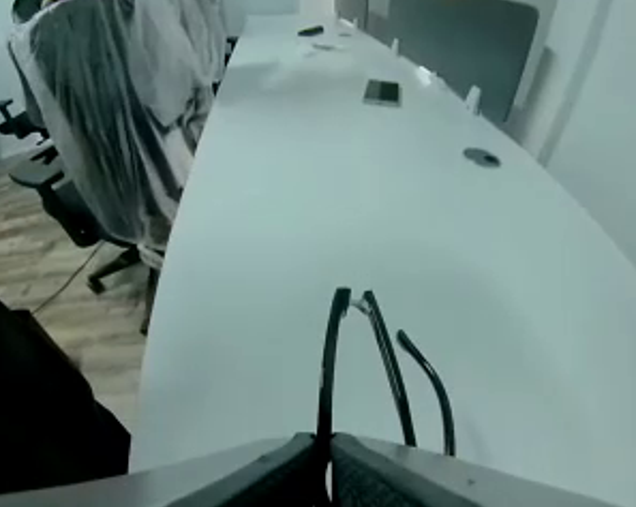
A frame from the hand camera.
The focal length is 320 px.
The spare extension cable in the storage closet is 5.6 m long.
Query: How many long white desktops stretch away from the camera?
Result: Just one
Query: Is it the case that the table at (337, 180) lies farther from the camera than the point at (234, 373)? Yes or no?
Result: yes
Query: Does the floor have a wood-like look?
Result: Yes, the floor has a wood-grain look.
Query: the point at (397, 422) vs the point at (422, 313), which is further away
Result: the point at (422, 313)
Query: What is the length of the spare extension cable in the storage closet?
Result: 5.6 m
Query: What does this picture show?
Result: A gripper's camera looks along a long white desk with a few small objects on it, beside an office chair draped in clear plastic.
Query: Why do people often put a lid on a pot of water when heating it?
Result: The lid traps heat, so the water boils sooner.
